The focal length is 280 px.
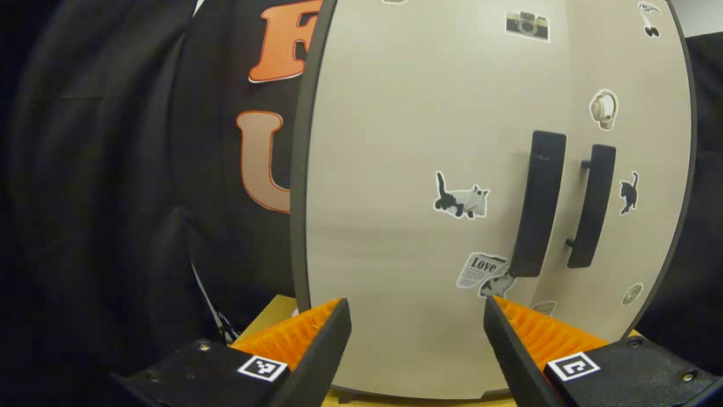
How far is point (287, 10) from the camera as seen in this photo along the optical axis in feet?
2.155

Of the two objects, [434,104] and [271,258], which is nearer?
[434,104]

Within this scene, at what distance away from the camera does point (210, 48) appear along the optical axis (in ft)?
2.287

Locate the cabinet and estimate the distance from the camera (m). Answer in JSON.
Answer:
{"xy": [422, 138], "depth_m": 0.226}

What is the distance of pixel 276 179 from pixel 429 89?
0.638 m

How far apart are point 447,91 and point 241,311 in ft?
3.508

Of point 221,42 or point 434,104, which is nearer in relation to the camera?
point 434,104

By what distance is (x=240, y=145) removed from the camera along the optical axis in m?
0.770

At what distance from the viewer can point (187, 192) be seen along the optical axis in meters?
0.784

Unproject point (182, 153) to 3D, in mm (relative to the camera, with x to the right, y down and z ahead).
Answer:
(-587, -150, 751)

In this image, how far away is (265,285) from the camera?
0.883 metres

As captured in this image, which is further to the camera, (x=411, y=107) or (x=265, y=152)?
(x=265, y=152)

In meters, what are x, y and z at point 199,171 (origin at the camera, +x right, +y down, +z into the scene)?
(-0.530, -0.094, 0.785)

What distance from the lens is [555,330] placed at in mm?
91

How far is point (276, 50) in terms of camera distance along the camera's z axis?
68.7 centimetres

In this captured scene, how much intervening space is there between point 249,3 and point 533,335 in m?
1.113

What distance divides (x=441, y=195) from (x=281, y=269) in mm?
748

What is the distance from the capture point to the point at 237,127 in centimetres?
75.8
